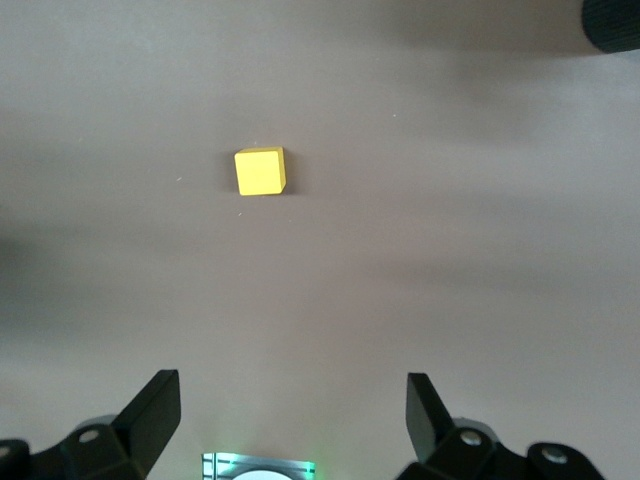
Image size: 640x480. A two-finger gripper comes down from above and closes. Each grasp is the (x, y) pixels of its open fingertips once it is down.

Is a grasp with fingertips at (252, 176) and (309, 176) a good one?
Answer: No

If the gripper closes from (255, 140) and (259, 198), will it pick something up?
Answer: Yes

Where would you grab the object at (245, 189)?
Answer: [[235, 171], [292, 167]]

